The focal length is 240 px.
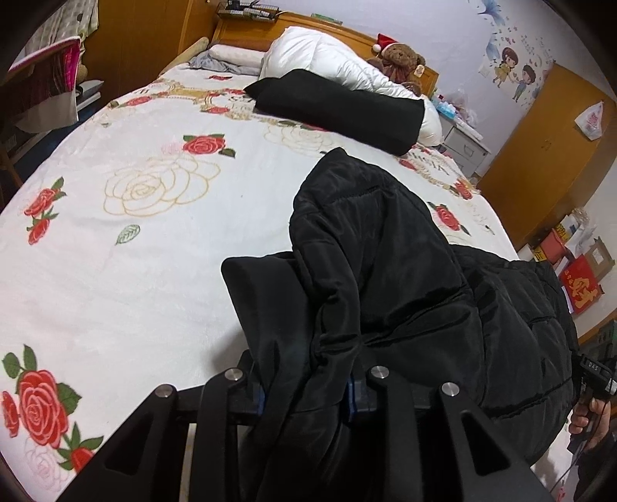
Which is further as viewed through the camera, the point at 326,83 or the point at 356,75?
the point at 356,75

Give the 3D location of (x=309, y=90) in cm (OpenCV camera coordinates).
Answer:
(1.4, -51.2, 55.9)

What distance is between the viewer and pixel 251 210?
12.55 inches

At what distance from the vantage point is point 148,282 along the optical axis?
0.695 ft

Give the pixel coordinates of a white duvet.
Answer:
(328, 58)

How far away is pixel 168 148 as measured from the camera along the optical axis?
362 millimetres

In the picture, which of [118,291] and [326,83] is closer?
[118,291]

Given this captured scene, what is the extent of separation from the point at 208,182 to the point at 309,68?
740 millimetres

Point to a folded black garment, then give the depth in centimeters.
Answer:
[339,104], 56.7 centimeters

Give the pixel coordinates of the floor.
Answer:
[608,297]

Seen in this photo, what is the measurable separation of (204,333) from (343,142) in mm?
587

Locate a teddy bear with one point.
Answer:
(401, 62)

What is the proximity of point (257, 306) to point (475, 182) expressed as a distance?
172.7 centimetres

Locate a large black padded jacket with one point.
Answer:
[405, 270]

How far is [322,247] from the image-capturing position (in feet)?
0.39

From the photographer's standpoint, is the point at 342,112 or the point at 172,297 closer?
the point at 172,297

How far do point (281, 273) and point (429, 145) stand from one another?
1.17 metres

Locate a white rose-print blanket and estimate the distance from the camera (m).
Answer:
[135, 239], 0.235 m

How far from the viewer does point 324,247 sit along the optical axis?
120 mm

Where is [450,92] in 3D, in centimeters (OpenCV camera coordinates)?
(104.9, -124.5, 112.2)

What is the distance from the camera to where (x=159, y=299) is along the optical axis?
0.21 m

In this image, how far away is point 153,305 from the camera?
20.1 cm

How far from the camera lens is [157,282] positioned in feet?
0.71
